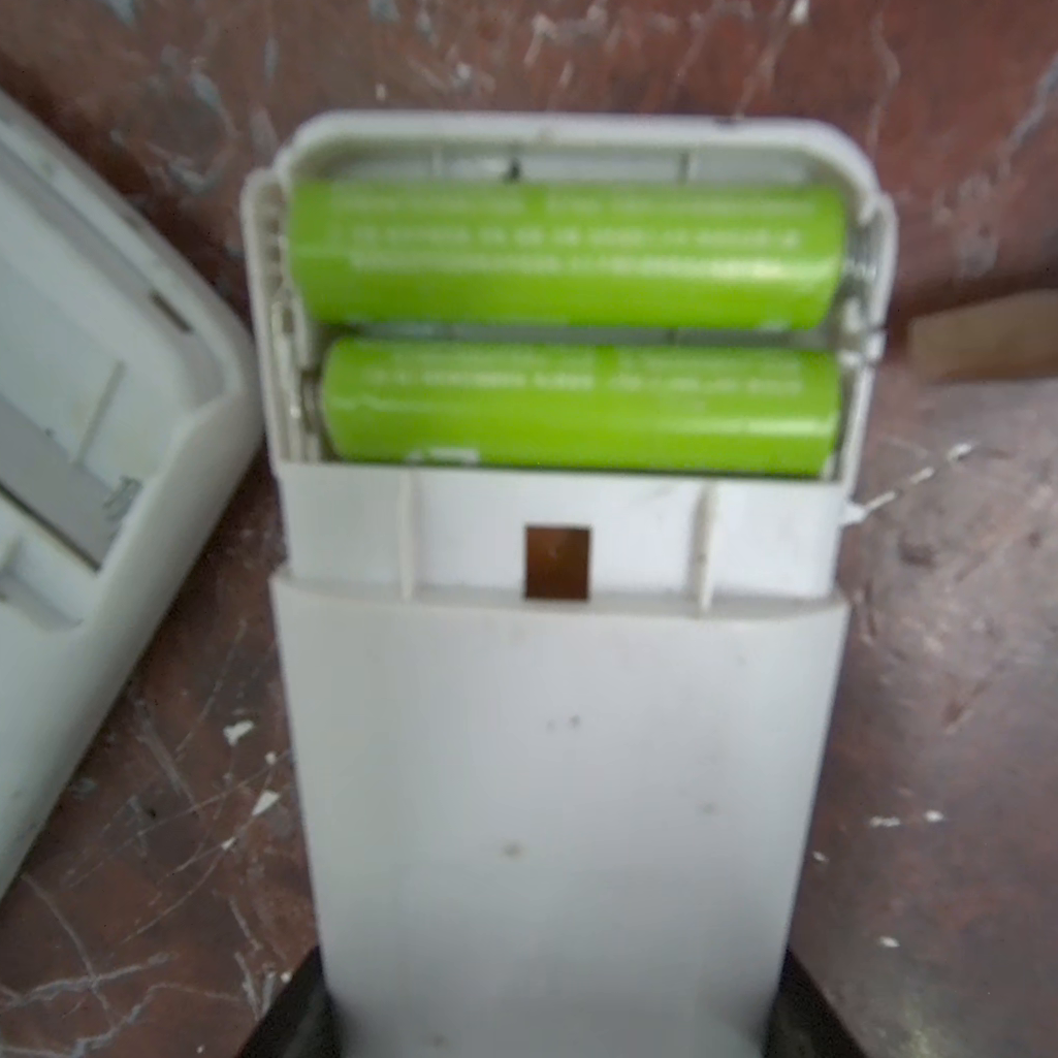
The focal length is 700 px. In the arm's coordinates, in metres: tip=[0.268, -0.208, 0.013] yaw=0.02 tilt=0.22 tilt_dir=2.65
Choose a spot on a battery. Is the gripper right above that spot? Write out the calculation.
Battery: at (470, 404)
Spot straight below the gripper: (552, 991)
Gap right in the picture ≈ -0.006 m
Gap up in the picture ≈ 0.073 m
Picture right, in the arm's axes = (cos(yaw), sin(yaw)) = (cos(0.02), sin(0.02)) = (1.000, 0.020)
Picture up, in the arm's axes = (-sin(yaw), cos(yaw)) = (-0.020, 1.000)
Move = gap right * picture right + gap up * picture up = -0.006 * (1.000, 0.020) + 0.073 * (-0.020, 1.000) = (-0.007, 0.073) m
New position = tip + move = (0.268, -0.208) + (-0.007, 0.073) = (0.261, -0.135) m
Length of the move = sqrt((-0.007)^2 + 0.073^2) = 0.073 m
Lined up (within 0.02 m)? 0.073 >= 0.02, so no
